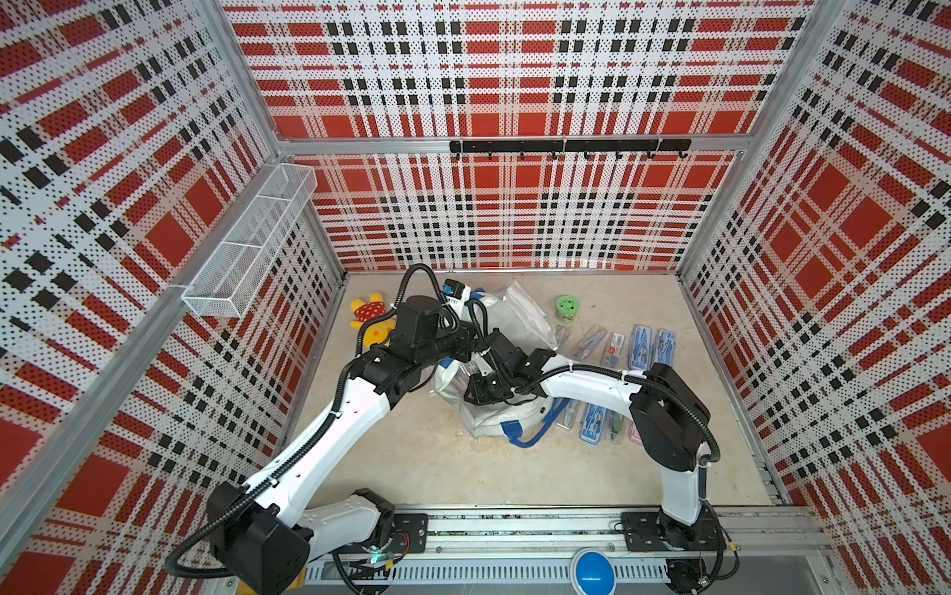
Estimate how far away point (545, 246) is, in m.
1.227
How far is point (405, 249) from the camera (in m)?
1.216
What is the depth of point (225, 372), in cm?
75.4
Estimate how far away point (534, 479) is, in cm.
82.0
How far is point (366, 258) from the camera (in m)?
1.243
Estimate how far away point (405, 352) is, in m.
0.565
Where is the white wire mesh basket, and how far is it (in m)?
(226, 284), 0.695 m
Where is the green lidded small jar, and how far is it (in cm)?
(567, 306), 108.3 cm
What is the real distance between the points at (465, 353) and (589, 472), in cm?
43.6
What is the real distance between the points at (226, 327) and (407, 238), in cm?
57.3
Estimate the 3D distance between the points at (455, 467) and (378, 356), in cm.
43.2
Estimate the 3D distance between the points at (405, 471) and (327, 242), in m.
0.743
